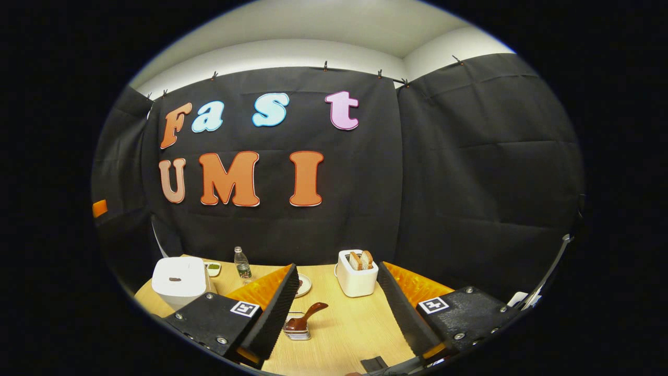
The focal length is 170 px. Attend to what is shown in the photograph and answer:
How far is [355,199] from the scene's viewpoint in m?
0.865

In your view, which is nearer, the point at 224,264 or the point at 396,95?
the point at 224,264

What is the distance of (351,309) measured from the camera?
1.468 feet

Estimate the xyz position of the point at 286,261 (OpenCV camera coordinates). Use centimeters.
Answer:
(-27.0, 43.6, 82.0)

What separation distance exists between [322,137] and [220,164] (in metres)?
0.549

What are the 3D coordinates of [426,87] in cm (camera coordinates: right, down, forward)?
(53.8, -70.4, 69.4)

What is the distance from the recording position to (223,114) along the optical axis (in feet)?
2.140

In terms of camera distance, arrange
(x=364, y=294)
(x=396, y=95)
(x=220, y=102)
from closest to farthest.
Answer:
(x=364, y=294), (x=220, y=102), (x=396, y=95)

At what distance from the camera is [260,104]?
0.691 meters

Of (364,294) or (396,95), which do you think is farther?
(396,95)

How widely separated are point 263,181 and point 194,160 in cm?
45.4

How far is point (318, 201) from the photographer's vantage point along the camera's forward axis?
0.827m

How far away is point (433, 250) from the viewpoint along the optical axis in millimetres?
676

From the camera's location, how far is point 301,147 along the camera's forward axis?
77.9 cm

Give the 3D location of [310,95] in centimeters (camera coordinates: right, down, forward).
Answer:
(-13.8, -59.2, 75.5)

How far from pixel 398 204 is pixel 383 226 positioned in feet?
0.558

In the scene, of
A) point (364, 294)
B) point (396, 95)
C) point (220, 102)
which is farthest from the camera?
point (396, 95)

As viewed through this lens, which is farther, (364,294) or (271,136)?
(271,136)

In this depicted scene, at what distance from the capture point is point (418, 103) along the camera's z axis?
0.770 meters

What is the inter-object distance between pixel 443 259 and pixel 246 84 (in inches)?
58.03

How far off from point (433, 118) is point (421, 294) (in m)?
0.932

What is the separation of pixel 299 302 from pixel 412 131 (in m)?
1.110

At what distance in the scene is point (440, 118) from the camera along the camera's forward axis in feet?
2.159
